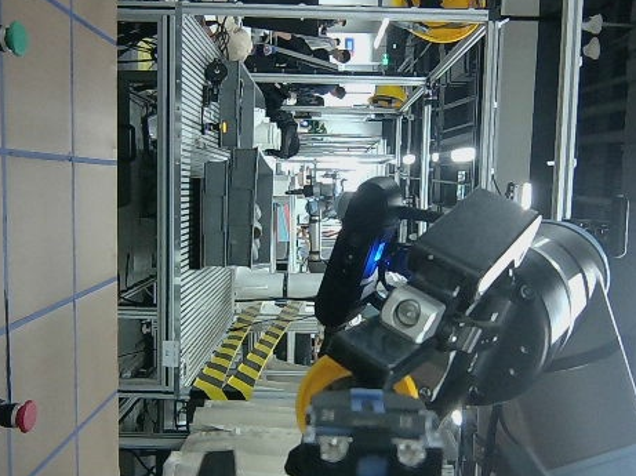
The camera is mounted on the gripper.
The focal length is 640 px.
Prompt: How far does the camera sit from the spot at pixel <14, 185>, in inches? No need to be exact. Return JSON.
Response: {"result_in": 34}

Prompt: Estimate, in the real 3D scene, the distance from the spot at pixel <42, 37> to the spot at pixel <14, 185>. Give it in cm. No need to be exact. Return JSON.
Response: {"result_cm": 24}

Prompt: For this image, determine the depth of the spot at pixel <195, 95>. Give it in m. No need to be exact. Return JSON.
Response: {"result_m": 2.07}

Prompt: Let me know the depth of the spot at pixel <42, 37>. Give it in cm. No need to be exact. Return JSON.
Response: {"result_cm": 95}

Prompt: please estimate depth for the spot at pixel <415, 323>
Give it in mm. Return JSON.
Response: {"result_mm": 208}

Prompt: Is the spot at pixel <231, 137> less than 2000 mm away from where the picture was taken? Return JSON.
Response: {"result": false}

